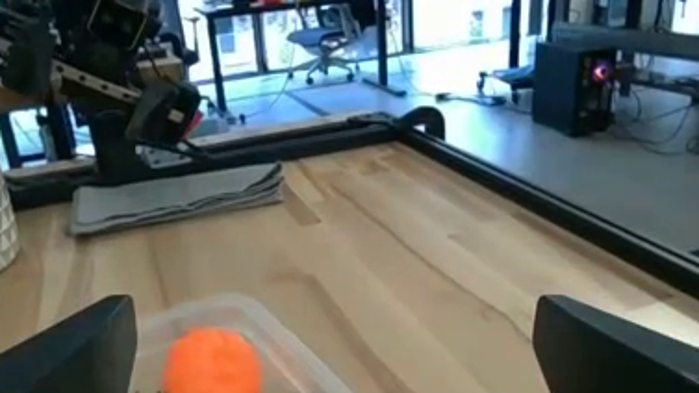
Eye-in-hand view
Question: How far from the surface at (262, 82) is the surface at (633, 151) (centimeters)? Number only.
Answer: 276.0

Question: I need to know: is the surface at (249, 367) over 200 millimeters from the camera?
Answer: Yep.

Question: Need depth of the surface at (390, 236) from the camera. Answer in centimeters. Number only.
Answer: 56.4

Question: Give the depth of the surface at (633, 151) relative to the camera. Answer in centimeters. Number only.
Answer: 344.6

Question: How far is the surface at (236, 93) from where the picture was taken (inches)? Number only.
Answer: 182.9

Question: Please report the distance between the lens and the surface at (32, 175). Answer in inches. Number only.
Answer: 29.4

